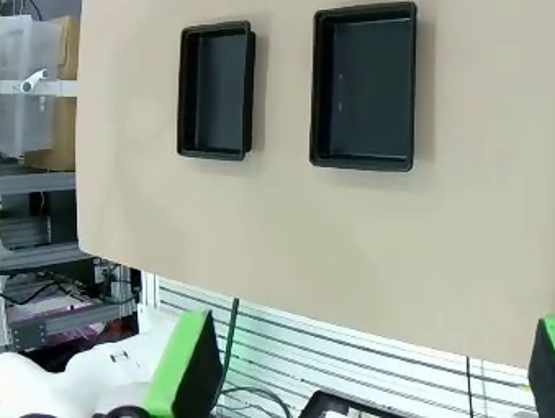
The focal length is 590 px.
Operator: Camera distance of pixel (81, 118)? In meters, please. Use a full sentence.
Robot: In camera coordinates, pixel (81, 118) has a depth of 1.107 meters.
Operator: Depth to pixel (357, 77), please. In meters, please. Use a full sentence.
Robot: Measured from the camera, pixel (357, 77) is 0.690 meters away.
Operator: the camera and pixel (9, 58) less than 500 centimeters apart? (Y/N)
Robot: Y
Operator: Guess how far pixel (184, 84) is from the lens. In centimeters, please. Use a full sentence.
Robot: The depth of pixel (184, 84) is 85.5 centimeters.
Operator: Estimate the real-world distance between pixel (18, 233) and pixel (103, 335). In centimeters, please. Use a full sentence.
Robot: Pixel (103, 335) lies at a distance from pixel (18, 233) of about 62.1 centimeters.
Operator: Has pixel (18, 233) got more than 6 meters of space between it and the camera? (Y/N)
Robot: N
